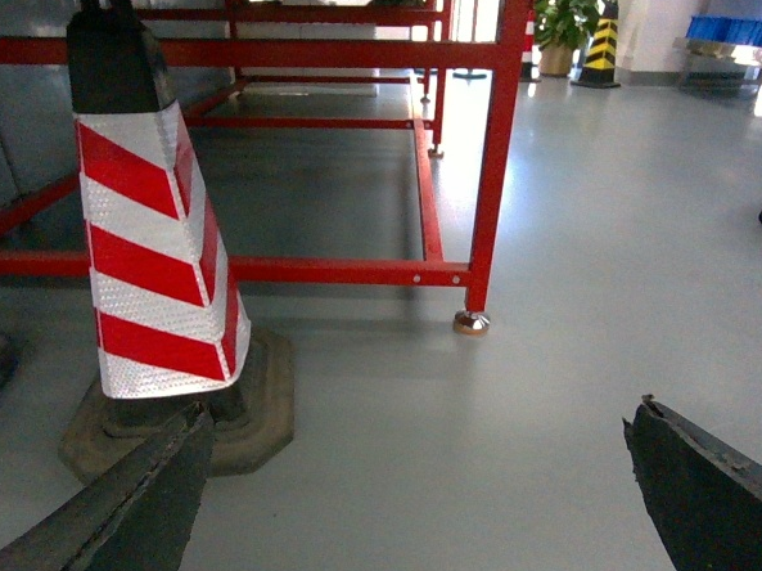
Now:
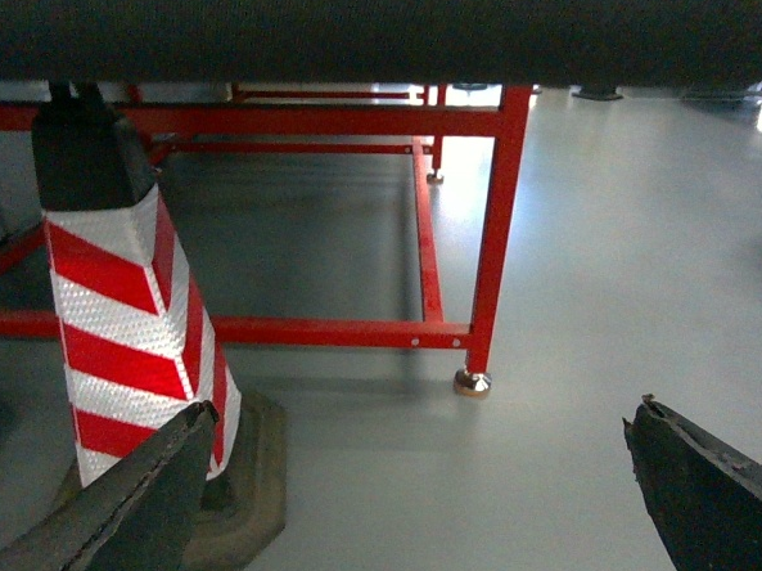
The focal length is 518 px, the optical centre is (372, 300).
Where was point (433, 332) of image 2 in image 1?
[434, 269]
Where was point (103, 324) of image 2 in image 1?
[127, 227]
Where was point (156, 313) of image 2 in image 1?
[176, 217]
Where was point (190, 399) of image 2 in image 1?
[206, 306]
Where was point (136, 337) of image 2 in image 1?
[158, 241]
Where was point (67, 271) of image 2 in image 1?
[96, 174]
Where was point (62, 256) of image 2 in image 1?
[92, 159]
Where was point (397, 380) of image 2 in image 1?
[399, 320]
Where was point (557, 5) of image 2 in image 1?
out of view
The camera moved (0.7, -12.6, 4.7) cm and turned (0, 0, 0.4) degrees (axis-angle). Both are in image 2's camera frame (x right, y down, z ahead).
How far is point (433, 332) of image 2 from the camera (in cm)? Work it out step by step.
Same point in image 1: (434, 269)
Lens distortion: small
Corrected for the turn = (434, 269) rotated by (0, 0, -0.4) degrees = (434, 269)
Shift in y = 269 - 332 = -63 px
Pixels from centre = 269 - 300 = -31 px
Depth = (focal length * move down - pixels from centre * move ahead) / shift = (518 * (-12.6) - (-31) * 4.7) / (-63) = (-6526.8 - (-145.7)) / (-63) = -6381.1 / (-63) = 101.3 cm
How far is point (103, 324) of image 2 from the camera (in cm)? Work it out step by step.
Same point in image 1: (127, 227)
Lens distortion: small
Corrected for the turn = (127, 227) rotated by (0, 0, -0.4) degrees = (126, 229)
Shift in y = 229 - 324 = -95 px
Pixels from centre = 229 - 300 = -71 px
Depth = (focal length * move down - pixels from centre * move ahead) / shift = (518 * (-12.6) - (-71) * 4.7) / (-95) = (-6526.8 - (-333.7)) / (-95) = -6193.1 / (-95) = 65.2 cm
